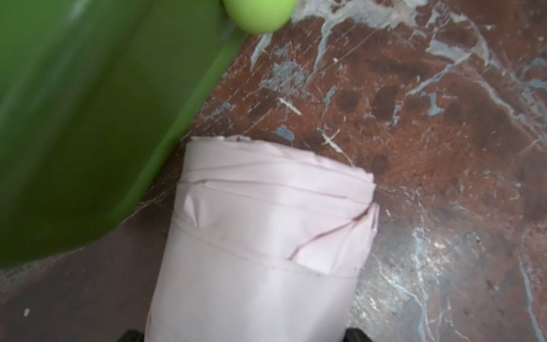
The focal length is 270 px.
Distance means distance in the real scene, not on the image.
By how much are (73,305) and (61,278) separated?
0.48 inches

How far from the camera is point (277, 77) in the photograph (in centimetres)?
12.2

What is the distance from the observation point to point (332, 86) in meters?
0.124

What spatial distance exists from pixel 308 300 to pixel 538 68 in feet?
0.457

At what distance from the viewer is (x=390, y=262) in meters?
0.116

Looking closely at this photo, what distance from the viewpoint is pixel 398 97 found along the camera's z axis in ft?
0.411

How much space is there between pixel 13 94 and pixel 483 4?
6.72 inches

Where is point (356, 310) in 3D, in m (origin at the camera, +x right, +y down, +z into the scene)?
(0.034, 0.054, 0.112)

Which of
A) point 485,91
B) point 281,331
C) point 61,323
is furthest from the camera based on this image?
point 485,91

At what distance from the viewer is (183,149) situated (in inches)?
4.50

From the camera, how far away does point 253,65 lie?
0.401 feet

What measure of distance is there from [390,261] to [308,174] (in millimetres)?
69

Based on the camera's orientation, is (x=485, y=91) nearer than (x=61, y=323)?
No

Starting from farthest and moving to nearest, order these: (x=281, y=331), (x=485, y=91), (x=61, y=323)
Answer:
(x=485, y=91), (x=61, y=323), (x=281, y=331)

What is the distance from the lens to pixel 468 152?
0.125 meters

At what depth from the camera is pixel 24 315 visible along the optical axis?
10.1 centimetres

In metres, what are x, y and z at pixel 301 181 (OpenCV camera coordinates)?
(0.007, 0.003, 0.070)

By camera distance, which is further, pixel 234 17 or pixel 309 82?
pixel 309 82

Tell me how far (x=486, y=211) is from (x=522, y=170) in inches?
0.87

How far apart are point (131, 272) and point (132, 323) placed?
0.020 m

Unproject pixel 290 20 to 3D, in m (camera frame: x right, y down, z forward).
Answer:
(0.006, -0.062, 0.126)

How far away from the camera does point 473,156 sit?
0.408 feet

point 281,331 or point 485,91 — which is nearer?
point 281,331
